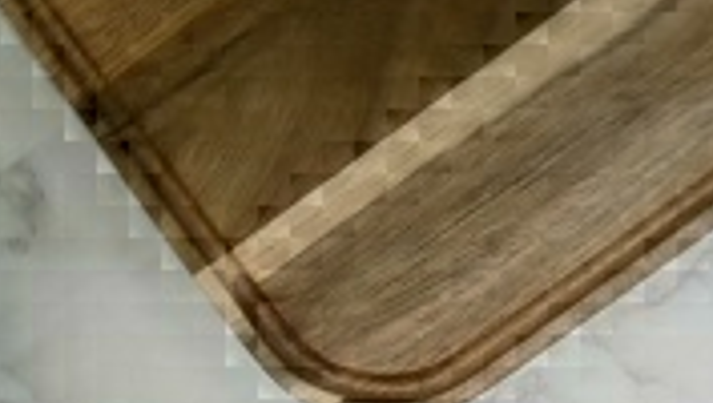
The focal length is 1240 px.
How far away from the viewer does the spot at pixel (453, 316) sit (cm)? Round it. Approx. 42 centimetres
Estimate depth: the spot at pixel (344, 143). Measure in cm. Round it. Approx. 42 centimetres
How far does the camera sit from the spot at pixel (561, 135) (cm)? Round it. Approx. 42 centimetres
